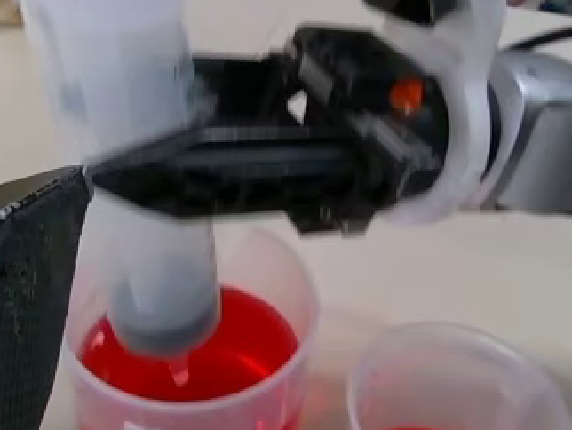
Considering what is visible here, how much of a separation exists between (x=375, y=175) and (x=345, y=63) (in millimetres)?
35

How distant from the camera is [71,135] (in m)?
0.178

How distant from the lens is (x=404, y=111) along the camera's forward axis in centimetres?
20.9

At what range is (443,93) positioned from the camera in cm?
22.3

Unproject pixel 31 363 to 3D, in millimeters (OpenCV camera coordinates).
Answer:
(-29, 17, 80)

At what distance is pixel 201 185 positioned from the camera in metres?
0.181

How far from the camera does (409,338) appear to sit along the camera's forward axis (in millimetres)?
258

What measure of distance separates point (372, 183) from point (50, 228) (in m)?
0.130

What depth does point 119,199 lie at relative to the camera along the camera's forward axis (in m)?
0.181

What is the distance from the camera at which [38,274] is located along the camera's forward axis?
0.082m

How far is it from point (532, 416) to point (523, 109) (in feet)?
0.362

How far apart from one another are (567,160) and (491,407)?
97mm

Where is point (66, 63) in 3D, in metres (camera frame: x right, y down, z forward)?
(-0.053, -0.036, 0.163)

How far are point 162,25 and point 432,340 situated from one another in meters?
0.155

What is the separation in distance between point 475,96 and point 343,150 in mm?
53

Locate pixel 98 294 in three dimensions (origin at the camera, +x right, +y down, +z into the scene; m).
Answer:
(-0.067, 0.028, 0.251)

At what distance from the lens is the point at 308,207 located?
0.206 meters

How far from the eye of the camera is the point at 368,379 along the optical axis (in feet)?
0.871
